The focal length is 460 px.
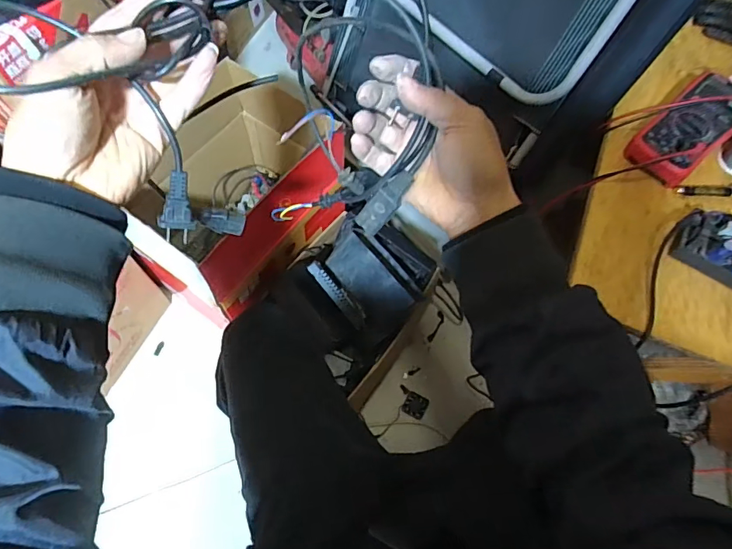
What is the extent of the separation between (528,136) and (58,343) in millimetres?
730

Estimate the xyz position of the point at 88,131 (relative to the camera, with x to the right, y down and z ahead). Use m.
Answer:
(-0.171, -0.087, 0.282)

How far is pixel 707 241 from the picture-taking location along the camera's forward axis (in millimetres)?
563

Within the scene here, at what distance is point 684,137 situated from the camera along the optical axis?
60.1 centimetres

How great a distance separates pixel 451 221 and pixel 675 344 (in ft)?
1.167

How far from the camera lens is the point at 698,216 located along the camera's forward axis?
1.838 ft

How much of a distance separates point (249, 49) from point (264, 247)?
918 millimetres

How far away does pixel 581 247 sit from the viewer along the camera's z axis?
58.6 cm

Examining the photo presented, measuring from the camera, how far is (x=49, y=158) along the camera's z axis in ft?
0.888

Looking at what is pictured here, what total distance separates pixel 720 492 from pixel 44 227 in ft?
4.015

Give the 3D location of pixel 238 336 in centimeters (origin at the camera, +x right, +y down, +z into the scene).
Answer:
(-18.9, 9.2, 67.2)

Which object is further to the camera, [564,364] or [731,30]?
[731,30]

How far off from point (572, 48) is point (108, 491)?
1.222 m

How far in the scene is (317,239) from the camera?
976mm

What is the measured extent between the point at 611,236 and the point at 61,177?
590mm

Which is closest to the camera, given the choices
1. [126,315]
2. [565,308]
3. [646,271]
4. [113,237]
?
[113,237]

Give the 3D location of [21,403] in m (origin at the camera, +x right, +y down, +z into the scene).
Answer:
(-0.183, 0.069, 0.239)

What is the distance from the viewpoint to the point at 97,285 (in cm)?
28.7

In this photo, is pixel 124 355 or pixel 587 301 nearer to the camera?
pixel 587 301

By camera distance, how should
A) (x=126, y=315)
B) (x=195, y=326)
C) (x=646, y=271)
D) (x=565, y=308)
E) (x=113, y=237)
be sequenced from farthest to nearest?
1. (x=195, y=326)
2. (x=126, y=315)
3. (x=646, y=271)
4. (x=565, y=308)
5. (x=113, y=237)

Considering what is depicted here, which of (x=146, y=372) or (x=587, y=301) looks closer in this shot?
(x=587, y=301)

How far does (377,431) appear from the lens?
3.275ft

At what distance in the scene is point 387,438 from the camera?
39.13 inches
